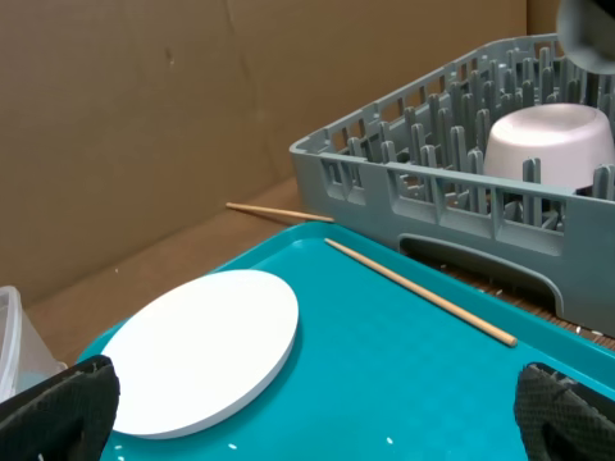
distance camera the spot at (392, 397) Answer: 28.6 centimetres
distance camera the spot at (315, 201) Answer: 50.4 centimetres
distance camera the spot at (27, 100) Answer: 48.8 centimetres
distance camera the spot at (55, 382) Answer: 7.7 centimetres
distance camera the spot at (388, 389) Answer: 29.1 centimetres
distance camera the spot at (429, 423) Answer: 26.2 centimetres
